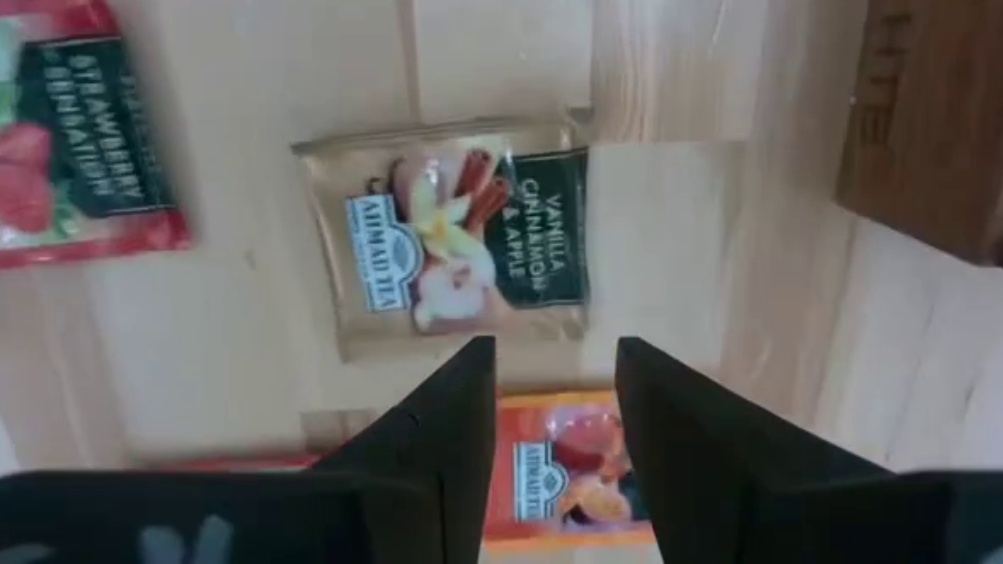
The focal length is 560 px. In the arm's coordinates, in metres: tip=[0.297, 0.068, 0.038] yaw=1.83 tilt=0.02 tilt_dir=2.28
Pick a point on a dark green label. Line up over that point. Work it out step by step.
Dark green label: at (533, 234)
Where the gripper would land: (540, 268)
Offset right in the picture ≈ -0.002 m
Offset up in the picture ≈ 0.010 m
Picture right, in the arm's axes = (cos(yaw), sin(yaw)) = (cos(1.83), sin(1.83)) = (-0.256, 0.967)
Picture up, in the arm's axes = (-sin(yaw), cos(yaw)) = (-0.967, -0.256)
Move = offset right × picture right + offset up × picture up = -0.002 × (-0.256, 0.967) + 0.010 × (-0.967, -0.256) = (-0.009, -0.004) m
New position = tip + move = (0.297, 0.068) + (-0.009, -0.004) = (0.288, 0.064) m
Distance to move = √((-0.009)² + (-0.004)²) = 0.010 m
Lined up already (within 0.02 m)? 0.010 < 0.02, so yes
